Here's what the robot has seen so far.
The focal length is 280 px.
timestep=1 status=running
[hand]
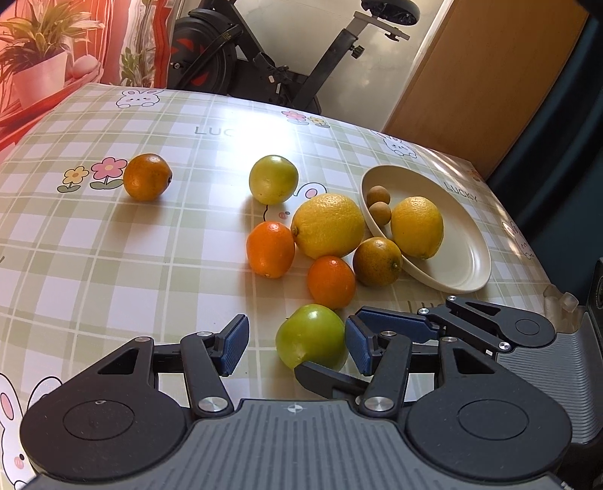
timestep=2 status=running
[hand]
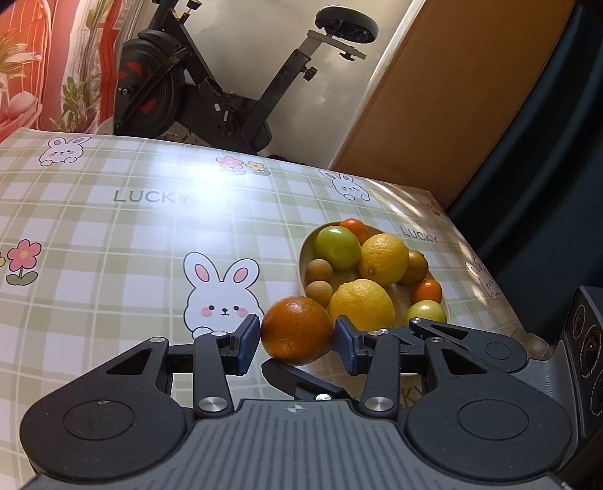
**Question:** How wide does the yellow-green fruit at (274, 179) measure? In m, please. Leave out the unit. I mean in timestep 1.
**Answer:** 0.044

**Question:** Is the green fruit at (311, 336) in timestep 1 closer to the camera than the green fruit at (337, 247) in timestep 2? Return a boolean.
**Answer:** True

